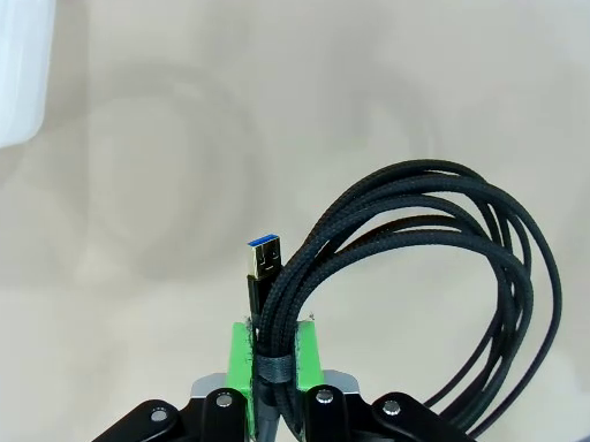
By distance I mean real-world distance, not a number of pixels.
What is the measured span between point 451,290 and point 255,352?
24.6 centimetres

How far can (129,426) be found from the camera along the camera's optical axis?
8.7 centimetres

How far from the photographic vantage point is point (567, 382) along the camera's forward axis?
38.6cm

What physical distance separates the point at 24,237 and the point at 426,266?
0.31m

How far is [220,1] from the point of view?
0.888 feet

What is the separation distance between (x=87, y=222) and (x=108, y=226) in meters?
0.02

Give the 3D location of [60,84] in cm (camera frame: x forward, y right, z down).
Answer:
(25.6, -16.7, -10.0)

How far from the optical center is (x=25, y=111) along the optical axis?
23.7 centimetres

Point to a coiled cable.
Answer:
(451,286)

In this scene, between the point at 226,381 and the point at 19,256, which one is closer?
the point at 226,381

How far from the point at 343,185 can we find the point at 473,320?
0.566 ft

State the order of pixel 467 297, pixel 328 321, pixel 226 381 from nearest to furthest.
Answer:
pixel 226 381 → pixel 328 321 → pixel 467 297

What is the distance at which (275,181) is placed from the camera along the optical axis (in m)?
0.29

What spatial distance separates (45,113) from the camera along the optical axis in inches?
10.11

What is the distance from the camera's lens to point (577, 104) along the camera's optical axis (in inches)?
13.40

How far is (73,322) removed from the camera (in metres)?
0.28

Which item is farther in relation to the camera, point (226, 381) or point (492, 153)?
point (492, 153)

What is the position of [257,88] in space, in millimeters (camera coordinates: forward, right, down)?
(284, -26, -94)
